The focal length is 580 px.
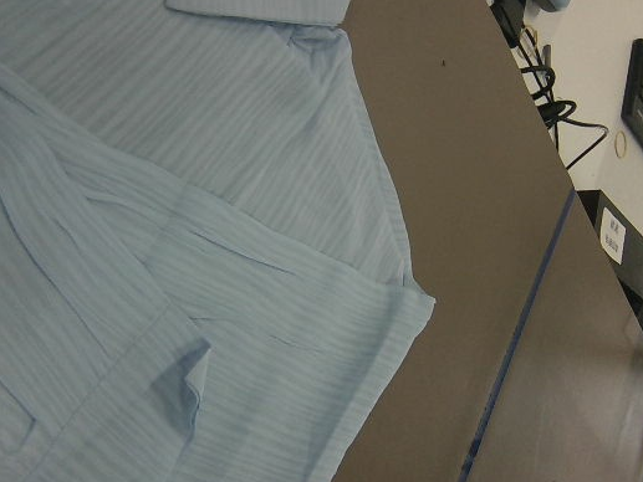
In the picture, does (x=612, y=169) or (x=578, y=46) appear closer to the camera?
(x=578, y=46)

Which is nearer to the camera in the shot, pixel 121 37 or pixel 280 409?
pixel 121 37

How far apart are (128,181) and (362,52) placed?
173 mm

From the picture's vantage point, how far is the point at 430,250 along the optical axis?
398mm

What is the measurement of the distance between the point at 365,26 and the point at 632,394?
1.862 ft

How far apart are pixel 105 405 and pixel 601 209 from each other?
636 millimetres

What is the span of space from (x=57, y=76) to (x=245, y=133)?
0.091 metres

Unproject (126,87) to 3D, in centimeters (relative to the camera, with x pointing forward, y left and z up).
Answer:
(23.9, 8.1, 6.4)

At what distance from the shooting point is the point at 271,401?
0.959 ft

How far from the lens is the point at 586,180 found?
0.844 m

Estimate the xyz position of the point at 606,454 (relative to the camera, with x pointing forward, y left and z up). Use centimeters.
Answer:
(63.1, -30.8, -23.1)

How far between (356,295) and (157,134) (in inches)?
5.90

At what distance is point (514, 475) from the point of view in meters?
0.484

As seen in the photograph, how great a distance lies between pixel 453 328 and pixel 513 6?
425mm

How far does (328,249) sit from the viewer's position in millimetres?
325

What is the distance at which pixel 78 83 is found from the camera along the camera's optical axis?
225mm

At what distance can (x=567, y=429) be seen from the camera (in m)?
0.560

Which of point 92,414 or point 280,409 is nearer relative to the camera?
point 92,414

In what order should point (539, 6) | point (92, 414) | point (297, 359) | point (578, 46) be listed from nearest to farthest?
1. point (92, 414)
2. point (297, 359)
3. point (539, 6)
4. point (578, 46)

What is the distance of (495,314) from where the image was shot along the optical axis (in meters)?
0.460

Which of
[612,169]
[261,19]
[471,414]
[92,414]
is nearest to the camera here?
[92,414]

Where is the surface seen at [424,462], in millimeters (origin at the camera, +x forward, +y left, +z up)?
(394, -70, -152)

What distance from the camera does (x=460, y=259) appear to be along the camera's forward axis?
42.5cm
